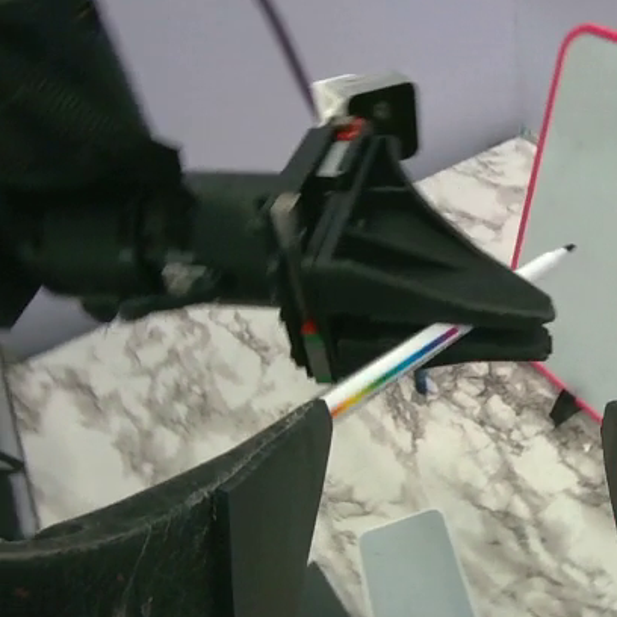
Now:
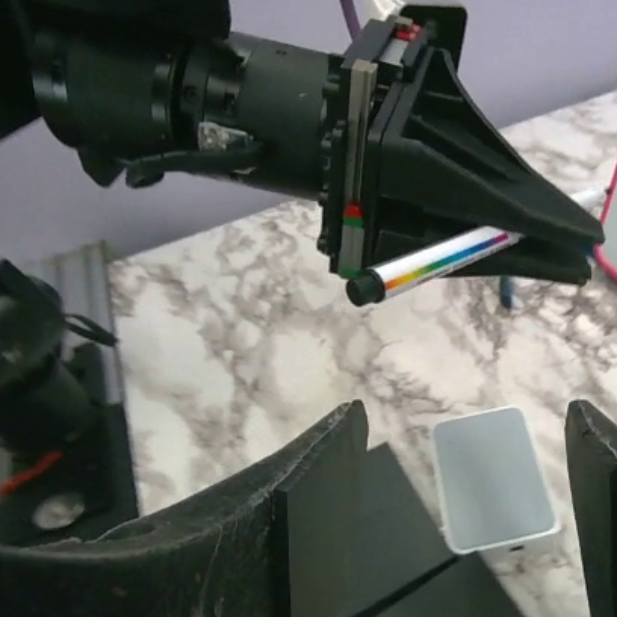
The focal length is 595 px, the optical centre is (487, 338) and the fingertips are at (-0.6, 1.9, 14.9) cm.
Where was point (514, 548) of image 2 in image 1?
out of view
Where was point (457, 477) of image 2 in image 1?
[385, 588]
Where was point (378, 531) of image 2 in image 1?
out of view
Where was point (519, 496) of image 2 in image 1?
[443, 603]
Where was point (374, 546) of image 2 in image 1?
out of view
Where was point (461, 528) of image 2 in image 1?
out of view
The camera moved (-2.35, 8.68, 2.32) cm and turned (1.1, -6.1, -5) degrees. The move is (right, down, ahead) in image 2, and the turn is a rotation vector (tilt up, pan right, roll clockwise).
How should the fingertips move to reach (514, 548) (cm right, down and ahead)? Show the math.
Same point in image 1: out of view, so can't triangulate
Estimated depth ~ 35.7 cm
Right of the camera = (x - centre x) * depth / focal length = (514 - 487) * 35.7 / 595 = 1.6 cm
Down from the camera = (y - centre y) * depth / focal length = (548 - 338) * 35.7 / 595 = 12.6 cm
Offset = (right, down, depth) - fingertips = (1.6, 12.6, 35.7) - (-0.6, 1.9, 14.9) = (2.2, 10.7, 20.8) cm
Between the fingers? no
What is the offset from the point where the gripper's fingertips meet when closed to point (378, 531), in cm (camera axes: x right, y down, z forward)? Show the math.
Same point in image 1: out of view, so can't triangulate
Estimated depth ~ 36.3 cm
Right of the camera = (x - centre x) * depth / focal length = (378 - 487) * 36.3 / 595 = -6.6 cm
Down from the camera = (y - centre y) * depth / focal length = (531 - 338) * 36.3 / 595 = 11.8 cm
Offset = (right, down, depth) - fingertips = (-6.6, 11.8, 36.3) - (-0.6, 1.9, 14.9) = (-6.0, 9.9, 21.4) cm
Between the fingers? no
